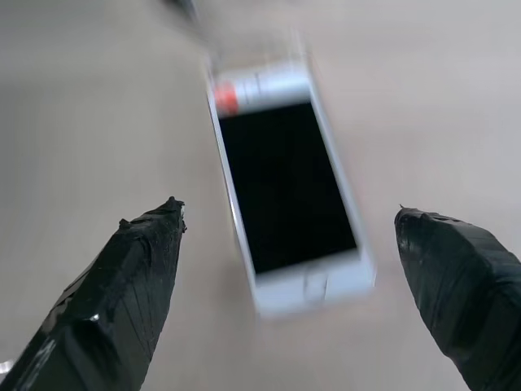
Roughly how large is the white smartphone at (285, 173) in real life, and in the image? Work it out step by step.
Real span ≈ 12.9 cm
Endpoints: (258, 68), (319, 305)
Apparent span = sqrt((319 - 258)^2 + (305 - 68)^2) = 245 px
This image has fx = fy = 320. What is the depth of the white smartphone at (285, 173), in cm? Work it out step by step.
Depth = focal length * real span / apparent span = 320 * 12.9 / 245 = 16.8 cm
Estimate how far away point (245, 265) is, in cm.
15.3
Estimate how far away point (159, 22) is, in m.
0.193
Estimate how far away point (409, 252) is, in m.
0.090
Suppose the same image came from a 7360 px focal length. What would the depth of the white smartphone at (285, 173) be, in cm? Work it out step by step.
Depth = focal length * real span / apparent span = 7360 * 12.9 / 245 = 387.5 cm
